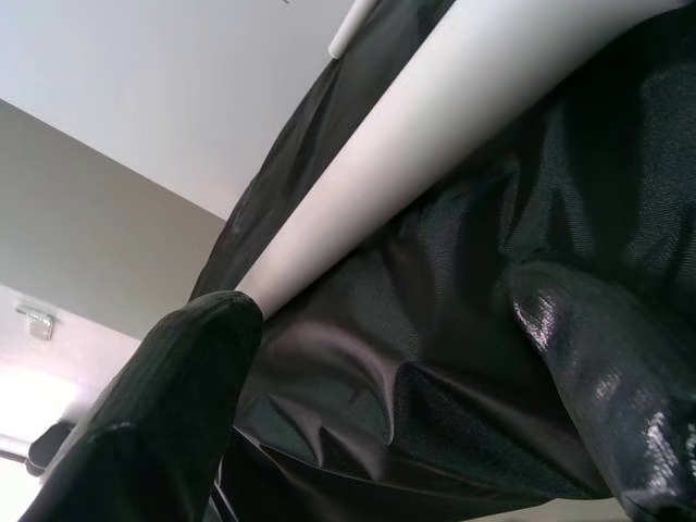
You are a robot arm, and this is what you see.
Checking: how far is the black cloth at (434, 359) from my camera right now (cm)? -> 10.9
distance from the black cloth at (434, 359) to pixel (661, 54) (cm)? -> 7.9
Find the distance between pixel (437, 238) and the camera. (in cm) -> 11.6
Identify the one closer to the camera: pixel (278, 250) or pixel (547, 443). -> pixel (547, 443)
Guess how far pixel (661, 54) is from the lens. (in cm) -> 8.5
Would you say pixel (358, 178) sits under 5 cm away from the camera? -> no
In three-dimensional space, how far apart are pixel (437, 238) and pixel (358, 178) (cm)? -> 2.7
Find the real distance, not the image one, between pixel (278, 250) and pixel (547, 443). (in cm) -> 9.8
